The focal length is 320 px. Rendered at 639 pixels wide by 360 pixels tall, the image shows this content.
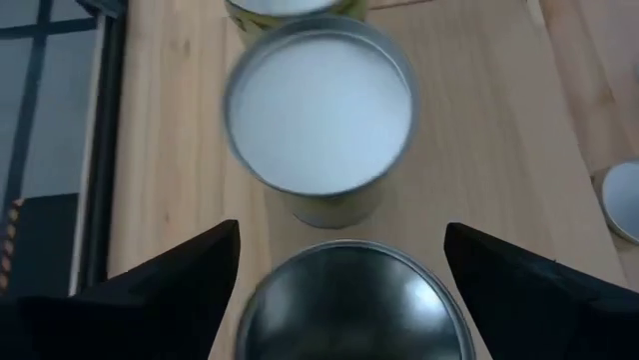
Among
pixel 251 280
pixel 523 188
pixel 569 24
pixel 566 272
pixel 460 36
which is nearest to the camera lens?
pixel 566 272

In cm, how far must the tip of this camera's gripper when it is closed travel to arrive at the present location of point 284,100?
5.4

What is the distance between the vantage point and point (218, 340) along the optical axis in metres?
0.315

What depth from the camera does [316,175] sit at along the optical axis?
105mm

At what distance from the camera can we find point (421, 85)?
0.210 meters

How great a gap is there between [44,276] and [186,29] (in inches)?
48.99

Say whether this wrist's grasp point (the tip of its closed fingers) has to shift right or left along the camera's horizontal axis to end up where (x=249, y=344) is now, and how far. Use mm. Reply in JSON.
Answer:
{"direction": "left", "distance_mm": 32}

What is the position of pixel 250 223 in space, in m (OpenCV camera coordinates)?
(-0.076, 0.043, 0.343)

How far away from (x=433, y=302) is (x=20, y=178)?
173.9cm

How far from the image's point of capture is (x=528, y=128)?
0.649 ft

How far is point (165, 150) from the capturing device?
37.2cm

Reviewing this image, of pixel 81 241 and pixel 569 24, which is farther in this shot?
pixel 569 24

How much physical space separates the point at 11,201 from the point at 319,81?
1692mm

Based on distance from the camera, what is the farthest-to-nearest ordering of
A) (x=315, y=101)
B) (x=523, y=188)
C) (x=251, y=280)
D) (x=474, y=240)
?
1. (x=251, y=280)
2. (x=523, y=188)
3. (x=315, y=101)
4. (x=474, y=240)

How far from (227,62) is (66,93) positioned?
140.7 centimetres

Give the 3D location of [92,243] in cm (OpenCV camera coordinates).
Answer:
(-24.2, 6.4, 33.7)

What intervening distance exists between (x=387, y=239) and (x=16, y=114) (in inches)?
72.16

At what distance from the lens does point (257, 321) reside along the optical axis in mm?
96

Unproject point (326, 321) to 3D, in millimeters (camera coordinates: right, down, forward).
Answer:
(2, 40, 94)

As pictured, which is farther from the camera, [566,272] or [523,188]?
[523,188]

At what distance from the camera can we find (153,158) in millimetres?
371

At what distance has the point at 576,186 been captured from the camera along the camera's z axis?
0.188m

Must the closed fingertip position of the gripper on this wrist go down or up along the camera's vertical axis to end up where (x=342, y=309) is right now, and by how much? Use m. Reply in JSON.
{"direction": "down", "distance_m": 0.018}

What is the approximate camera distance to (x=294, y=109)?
11.5 cm

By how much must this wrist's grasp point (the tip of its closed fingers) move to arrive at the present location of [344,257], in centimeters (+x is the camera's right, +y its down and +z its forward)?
(-0.3, 0.3, -1.2)

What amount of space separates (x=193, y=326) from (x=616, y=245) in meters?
0.310

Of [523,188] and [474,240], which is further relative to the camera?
[523,188]
